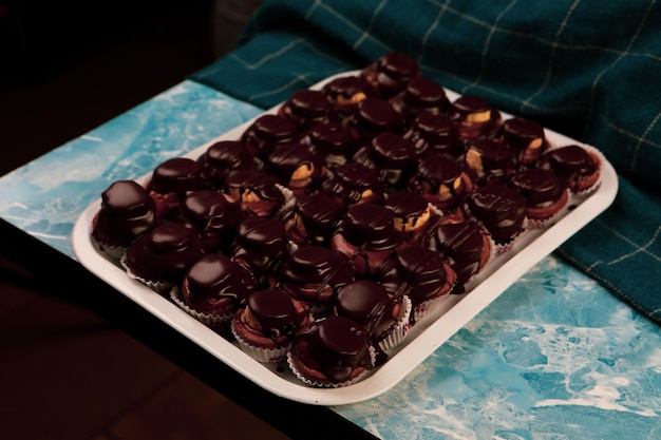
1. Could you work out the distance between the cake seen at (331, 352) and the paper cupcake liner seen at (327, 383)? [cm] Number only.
2.5
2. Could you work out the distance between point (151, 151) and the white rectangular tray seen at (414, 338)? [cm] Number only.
35.5
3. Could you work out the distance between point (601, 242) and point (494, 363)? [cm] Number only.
18.4
